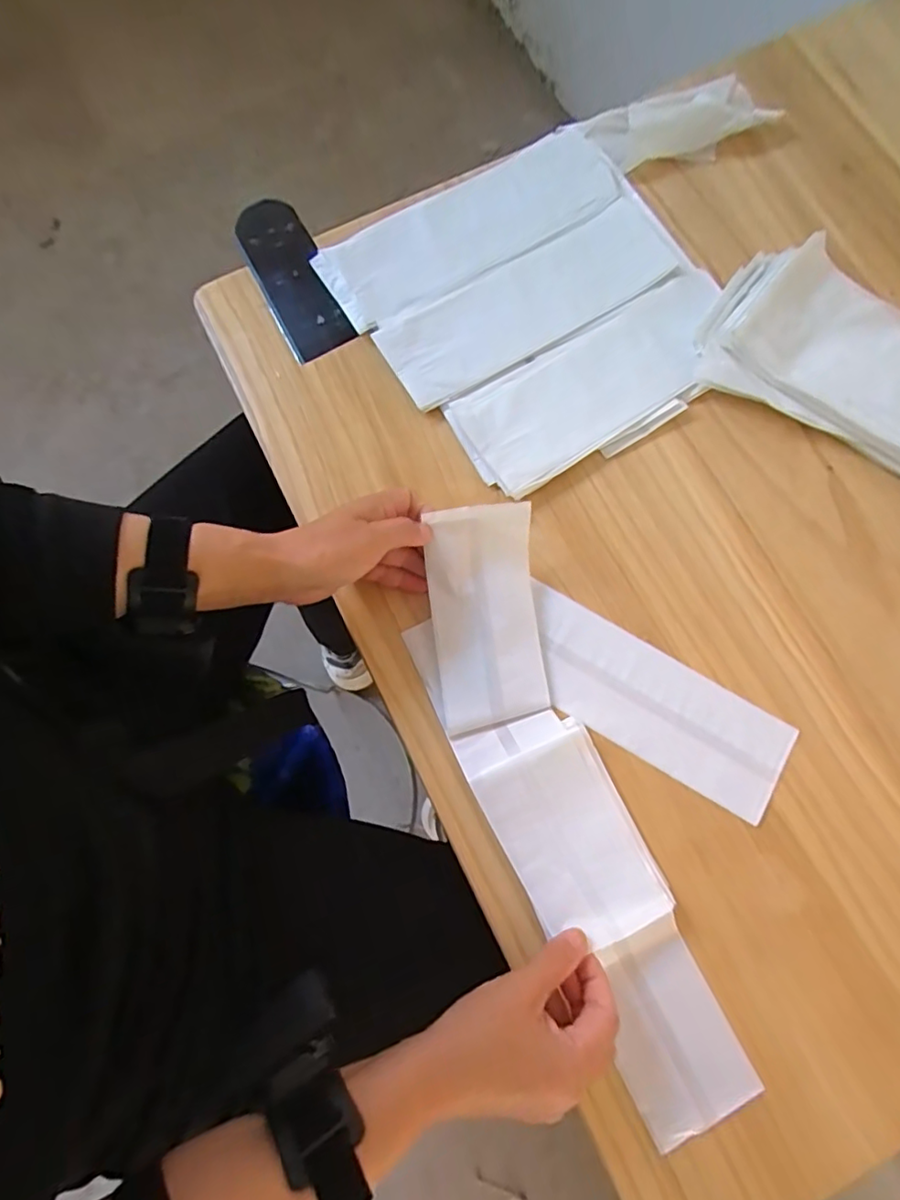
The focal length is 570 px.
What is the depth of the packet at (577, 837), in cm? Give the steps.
Endpoints: (511, 724), (627, 947)
Actual size ≈ 16.5 cm
Apparent size = sqrt((627 - 511)^2 + (947 - 724)^2) = 251 px
Depth = focal length * actual size / apparent size = 570 * 16.5 / 251 = 37.5 cm
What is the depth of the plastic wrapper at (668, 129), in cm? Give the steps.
Endpoints: (610, 159), (783, 111)
Actual size ≈ 16.1 cm
Apparent size = sqrt((783 - 610)^2 + (159 - 111)^2) = 180 px
Depth = focal length * actual size / apparent size = 570 * 16.1 / 180 = 51.0 cm
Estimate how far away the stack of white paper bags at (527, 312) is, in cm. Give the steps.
Endpoints: (395, 375), (662, 226)
Actual size ≈ 25.5 cm
Apparent size = sqrt((662 - 395)^2 + (375 - 226)^2) = 306 px
Depth = focal length * actual size / apparent size = 570 * 25.5 / 306 = 47.5 cm
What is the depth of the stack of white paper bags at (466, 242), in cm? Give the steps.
Endpoints: (333, 298), (606, 158)
Actual size ≈ 26.3 cm
Apparent size = sqrt((606 - 333)^2 + (298 - 158)^2) = 307 px
Depth = focal length * actual size / apparent size = 570 * 26.3 / 307 = 48.8 cm
